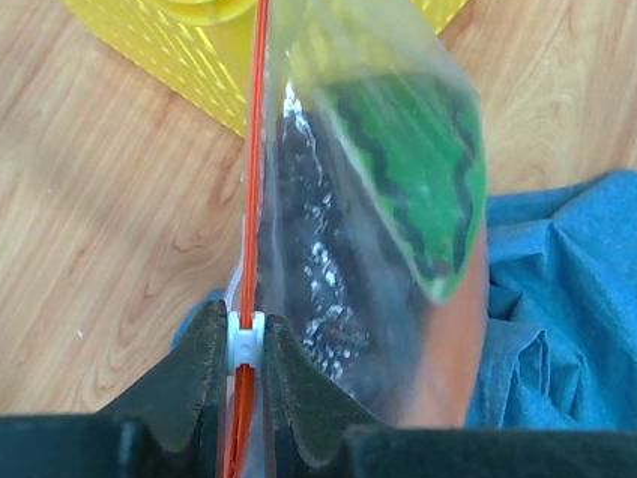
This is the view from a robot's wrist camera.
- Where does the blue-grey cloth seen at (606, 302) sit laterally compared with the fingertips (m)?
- 0.18 m right
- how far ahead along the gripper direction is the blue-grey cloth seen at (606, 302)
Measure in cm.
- 9 cm
